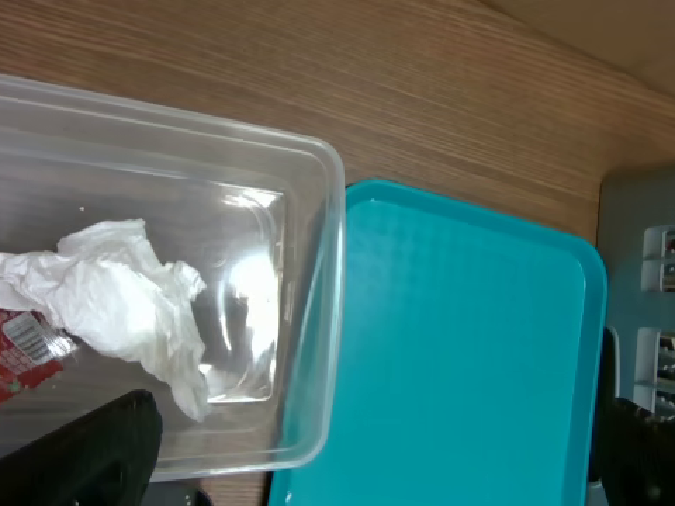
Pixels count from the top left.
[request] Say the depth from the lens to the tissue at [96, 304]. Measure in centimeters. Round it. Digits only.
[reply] 27
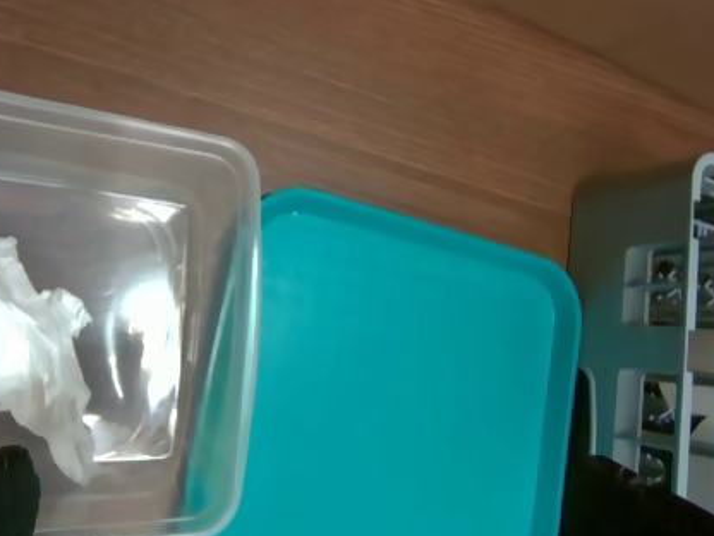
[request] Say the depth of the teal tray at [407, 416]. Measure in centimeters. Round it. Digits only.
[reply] 41
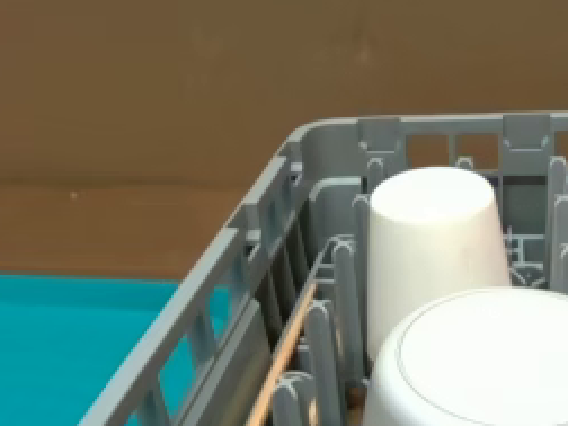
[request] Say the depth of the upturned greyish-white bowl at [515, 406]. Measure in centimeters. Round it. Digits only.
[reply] 23
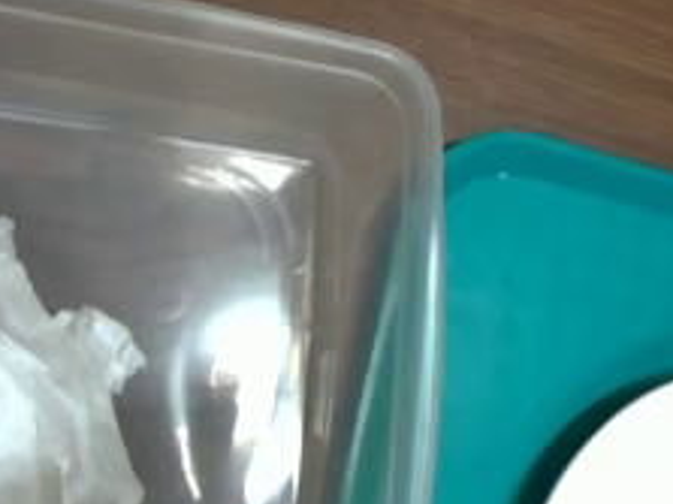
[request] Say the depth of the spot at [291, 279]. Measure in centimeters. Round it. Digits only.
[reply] 36
